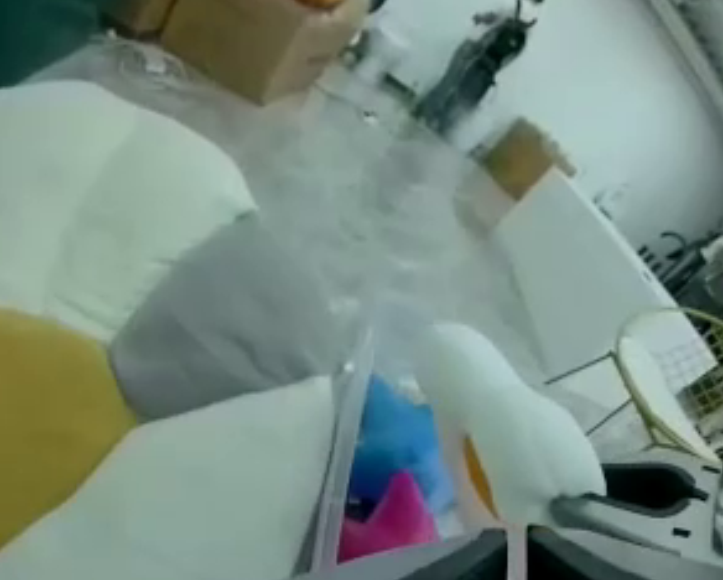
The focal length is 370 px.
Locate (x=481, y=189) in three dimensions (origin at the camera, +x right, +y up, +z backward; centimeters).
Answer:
(92.4, 83.7, -293.8)

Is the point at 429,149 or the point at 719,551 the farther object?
the point at 429,149

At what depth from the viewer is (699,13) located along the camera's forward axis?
242.1 centimetres

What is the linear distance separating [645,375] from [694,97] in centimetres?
470.4

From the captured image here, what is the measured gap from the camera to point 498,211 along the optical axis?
2812 mm

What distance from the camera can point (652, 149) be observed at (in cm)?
361.2

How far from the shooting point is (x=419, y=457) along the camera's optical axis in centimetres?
62.2

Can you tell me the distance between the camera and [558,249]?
1.74m

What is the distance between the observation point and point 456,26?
3.34 meters

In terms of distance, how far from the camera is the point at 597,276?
1.40 meters

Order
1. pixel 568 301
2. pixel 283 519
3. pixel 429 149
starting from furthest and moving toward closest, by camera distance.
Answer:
pixel 429 149
pixel 568 301
pixel 283 519

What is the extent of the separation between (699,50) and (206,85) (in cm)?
440.8

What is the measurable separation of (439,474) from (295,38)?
1686 millimetres

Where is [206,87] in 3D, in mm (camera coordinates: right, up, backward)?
(-665, 810, -1547)

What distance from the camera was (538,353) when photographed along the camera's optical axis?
148.9cm

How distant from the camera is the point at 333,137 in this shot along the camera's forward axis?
74.67 inches

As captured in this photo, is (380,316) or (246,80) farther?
(246,80)

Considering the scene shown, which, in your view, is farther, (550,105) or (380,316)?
(550,105)

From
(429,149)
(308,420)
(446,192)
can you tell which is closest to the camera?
(308,420)

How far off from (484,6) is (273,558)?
4.31 m

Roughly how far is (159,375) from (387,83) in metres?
4.00

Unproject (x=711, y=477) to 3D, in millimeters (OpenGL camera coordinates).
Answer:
(209, -116, -145)

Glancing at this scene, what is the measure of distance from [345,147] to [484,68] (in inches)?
80.10
